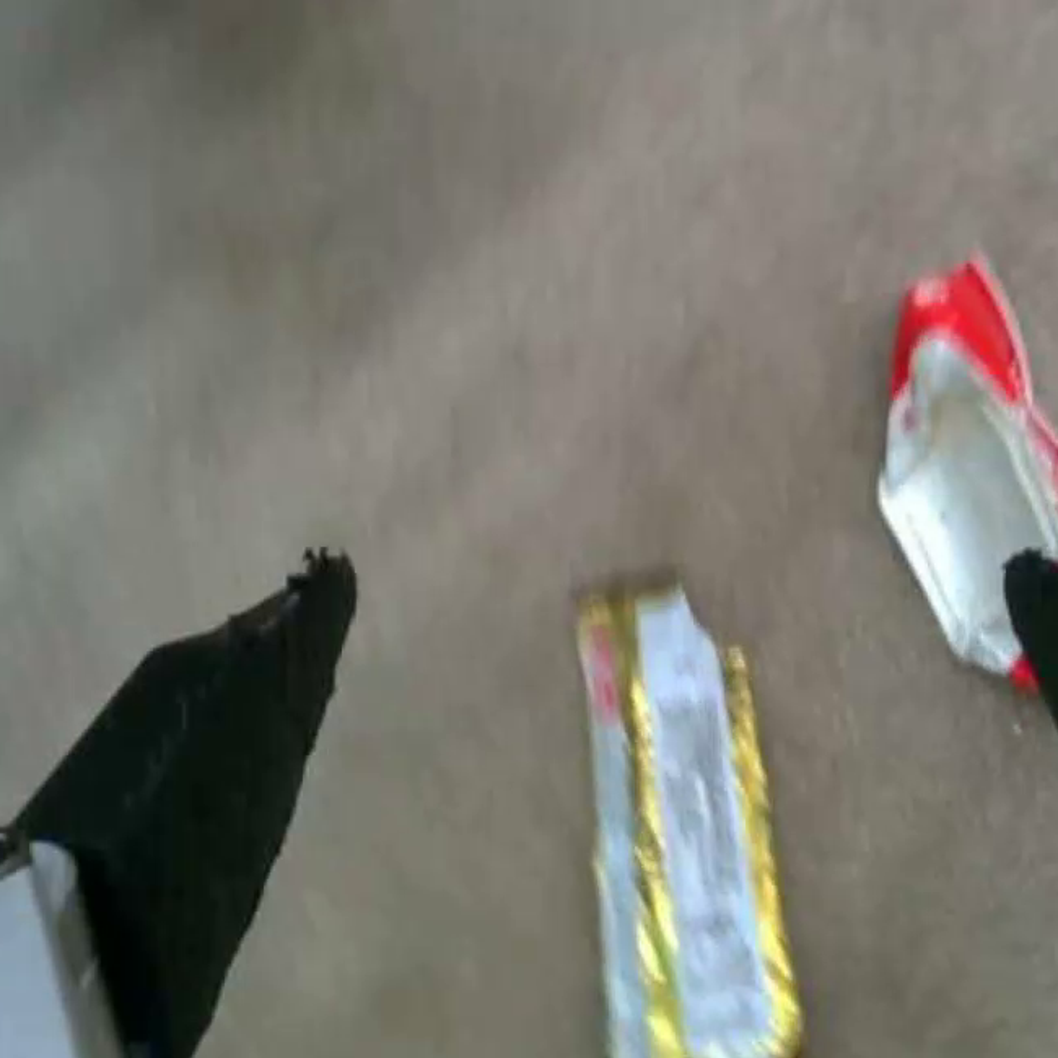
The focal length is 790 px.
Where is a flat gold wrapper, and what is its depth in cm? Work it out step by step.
Pixel: (689, 845)
Opposite edges: (595, 849), (771, 836)
Size in the image = √((771 - 595)² + (849 - 836)²) = 176 px
Actual size ≈ 7.5 cm
Distance = focal length × actual size / size in the image = 790 × 7.5 / 176 = 33.7 cm
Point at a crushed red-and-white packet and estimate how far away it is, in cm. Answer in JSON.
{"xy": [1000, 474], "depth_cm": 32.3}
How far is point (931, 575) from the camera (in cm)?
35.1
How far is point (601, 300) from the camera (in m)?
0.42
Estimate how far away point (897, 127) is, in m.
0.43
